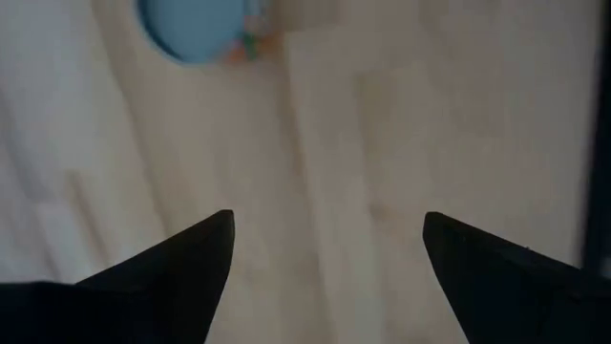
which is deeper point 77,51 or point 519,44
Point 77,51

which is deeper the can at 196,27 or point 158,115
Point 158,115

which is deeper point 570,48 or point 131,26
Point 131,26

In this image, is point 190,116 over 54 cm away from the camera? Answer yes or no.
No

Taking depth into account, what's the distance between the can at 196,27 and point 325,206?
16.2 cm

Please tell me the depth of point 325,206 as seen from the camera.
25.3 cm

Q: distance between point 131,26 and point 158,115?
6.6 cm

